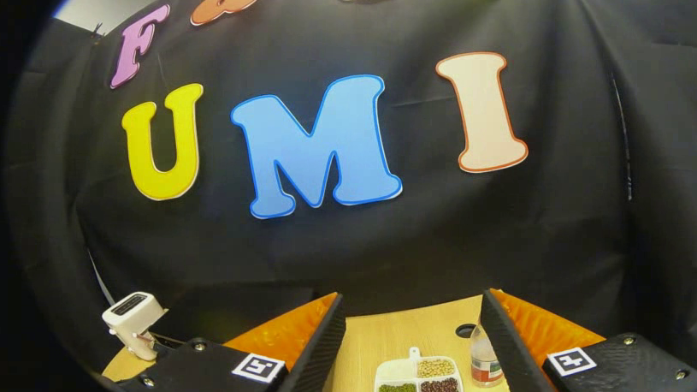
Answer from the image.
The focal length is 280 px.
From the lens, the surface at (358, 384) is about 411 mm away.
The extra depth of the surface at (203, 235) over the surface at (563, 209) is 117 mm.
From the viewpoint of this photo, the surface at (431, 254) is 585 mm away.
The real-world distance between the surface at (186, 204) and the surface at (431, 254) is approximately 622 mm.
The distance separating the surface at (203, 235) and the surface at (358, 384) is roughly 523 mm.
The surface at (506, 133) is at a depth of 514 mm.
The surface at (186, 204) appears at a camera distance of 621 mm.
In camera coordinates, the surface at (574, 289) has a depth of 537 mm.
